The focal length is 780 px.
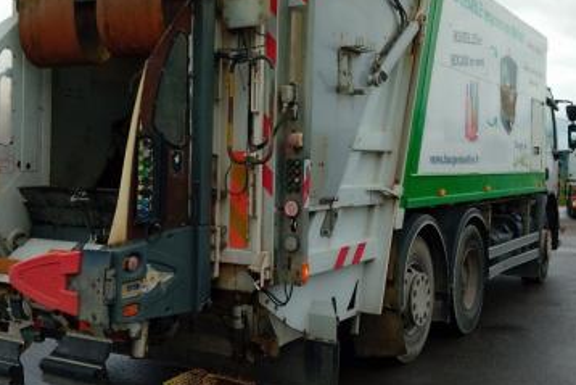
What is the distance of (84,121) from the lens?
531 centimetres

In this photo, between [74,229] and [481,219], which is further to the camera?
[481,219]

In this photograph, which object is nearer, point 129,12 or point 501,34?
point 129,12

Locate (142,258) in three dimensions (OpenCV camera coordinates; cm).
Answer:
(-71, 32, 378)

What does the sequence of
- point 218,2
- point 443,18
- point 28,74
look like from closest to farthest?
point 218,2 → point 28,74 → point 443,18

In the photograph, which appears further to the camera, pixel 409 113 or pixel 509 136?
pixel 509 136

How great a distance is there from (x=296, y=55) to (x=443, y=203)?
2557mm

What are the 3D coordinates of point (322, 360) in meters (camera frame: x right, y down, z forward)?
(0.19, 0.95, 4.52)

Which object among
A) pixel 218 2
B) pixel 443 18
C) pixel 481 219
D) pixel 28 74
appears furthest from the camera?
pixel 481 219

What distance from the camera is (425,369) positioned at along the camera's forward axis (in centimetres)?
614

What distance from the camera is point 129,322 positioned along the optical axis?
377 centimetres

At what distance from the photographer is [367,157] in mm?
5189

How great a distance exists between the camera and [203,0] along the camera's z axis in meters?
3.99

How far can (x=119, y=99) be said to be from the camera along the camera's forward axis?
5.30 meters

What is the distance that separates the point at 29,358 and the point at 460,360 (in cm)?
345

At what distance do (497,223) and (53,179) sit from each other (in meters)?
5.42

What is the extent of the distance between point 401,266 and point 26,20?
10.0ft

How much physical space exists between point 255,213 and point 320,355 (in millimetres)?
952

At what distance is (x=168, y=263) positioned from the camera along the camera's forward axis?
395 centimetres

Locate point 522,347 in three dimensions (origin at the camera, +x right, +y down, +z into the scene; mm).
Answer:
(2038, 1342, 6995)

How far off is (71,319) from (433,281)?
335cm

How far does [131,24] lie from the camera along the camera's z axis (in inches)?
166

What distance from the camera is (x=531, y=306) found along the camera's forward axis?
8933 millimetres
